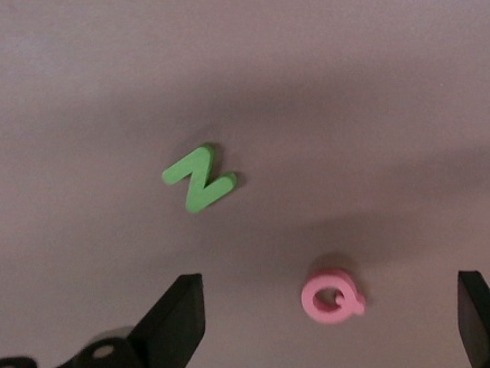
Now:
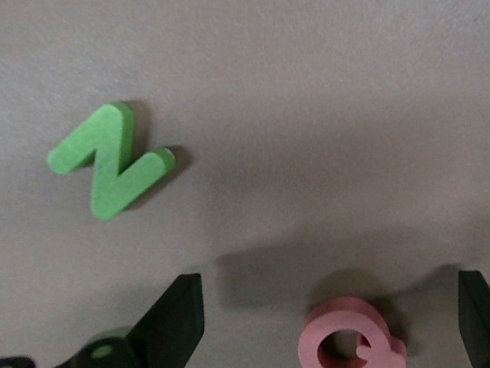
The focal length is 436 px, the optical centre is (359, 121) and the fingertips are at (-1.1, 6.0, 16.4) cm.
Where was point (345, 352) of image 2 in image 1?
[329, 300]
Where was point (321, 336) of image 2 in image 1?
[315, 290]
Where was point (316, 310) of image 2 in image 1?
[313, 273]
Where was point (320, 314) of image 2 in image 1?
[315, 276]
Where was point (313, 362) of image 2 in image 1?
[310, 305]
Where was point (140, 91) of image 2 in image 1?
[221, 137]
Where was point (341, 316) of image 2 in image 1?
[327, 278]
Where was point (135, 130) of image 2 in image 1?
[215, 161]
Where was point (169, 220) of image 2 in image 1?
[231, 214]
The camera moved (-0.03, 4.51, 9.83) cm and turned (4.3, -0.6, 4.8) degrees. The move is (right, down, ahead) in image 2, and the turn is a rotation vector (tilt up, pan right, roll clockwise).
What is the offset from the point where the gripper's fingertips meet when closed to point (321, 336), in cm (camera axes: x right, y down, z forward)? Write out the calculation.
Same point in image 1: (315, 290)
Lens distortion: small, but the point shifts too little to triangulate reliably
Depth ≈ 14.5 cm
Right of the camera = (x - centre x) · depth / focal length = (321 - 359) · 14.5 / 436 = -1.3 cm
Down from the camera = (y - centre y) · depth / focal length = (336 - 121) · 14.5 / 436 = 7.2 cm
From the fingertips = (right, down, depth) - fingertips = (-1.3, 7.2, 14.5) - (-1.1, 6.0, 16.4) = (-0.2, 1.2, -1.9) cm
Between the fingers? yes
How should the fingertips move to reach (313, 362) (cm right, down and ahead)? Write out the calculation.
Same point in image 1: (310, 305)
Lens distortion: small, but the point shifts too little to triangulate reliably
Depth ≈ 14.7 cm
Right of the camera = (x - centre x) · depth / focal length = (313 - 359) · 14.7 / 436 = -1.6 cm
Down from the camera = (y - centre y) · depth / focal length = (362 - 121) · 14.7 / 436 = 8.1 cm
From the fingertips = (right, down, depth) - fingertips = (-1.6, 8.1, 14.7) - (-1.1, 6.0, 16.4) = (-0.5, 2.1, -1.7) cm
Between the fingers? no
